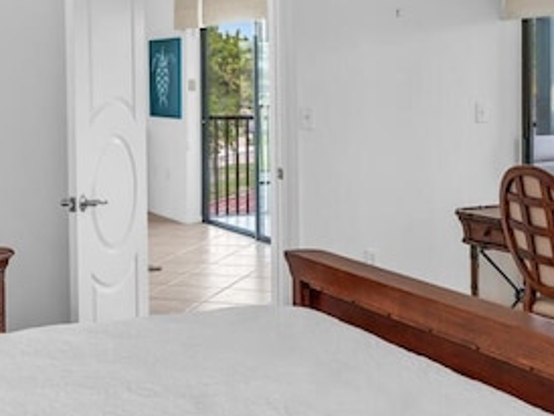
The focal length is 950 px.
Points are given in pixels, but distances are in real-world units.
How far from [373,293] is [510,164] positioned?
125 inches

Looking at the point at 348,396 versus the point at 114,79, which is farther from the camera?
the point at 114,79

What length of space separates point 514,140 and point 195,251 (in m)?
2.73

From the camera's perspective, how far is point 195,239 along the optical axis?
7724 millimetres

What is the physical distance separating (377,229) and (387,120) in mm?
574

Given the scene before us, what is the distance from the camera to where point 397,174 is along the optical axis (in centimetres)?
505

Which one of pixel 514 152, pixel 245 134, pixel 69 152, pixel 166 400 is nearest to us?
pixel 166 400

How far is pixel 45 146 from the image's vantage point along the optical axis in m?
4.08

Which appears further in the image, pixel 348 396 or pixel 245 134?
pixel 245 134

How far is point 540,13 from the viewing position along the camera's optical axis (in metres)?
5.10

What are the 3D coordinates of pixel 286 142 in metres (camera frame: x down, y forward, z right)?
(-0.33, 4.71, 0.04)

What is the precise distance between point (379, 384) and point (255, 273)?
4402mm

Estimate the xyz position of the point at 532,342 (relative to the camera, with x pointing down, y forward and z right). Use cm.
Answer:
(26, 196, 51)

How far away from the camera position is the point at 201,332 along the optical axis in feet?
7.92

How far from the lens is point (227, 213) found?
8628 mm

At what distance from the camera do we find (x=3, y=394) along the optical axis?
197cm

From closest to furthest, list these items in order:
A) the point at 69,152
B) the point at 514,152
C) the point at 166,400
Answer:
the point at 166,400, the point at 69,152, the point at 514,152

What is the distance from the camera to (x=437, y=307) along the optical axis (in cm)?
222

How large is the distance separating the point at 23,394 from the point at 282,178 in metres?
2.86

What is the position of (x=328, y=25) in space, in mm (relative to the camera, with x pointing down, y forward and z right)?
(-931, 4761, 262)

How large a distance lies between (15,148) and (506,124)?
2796 mm

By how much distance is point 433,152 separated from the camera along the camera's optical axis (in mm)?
5153

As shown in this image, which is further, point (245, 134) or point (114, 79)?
point (245, 134)
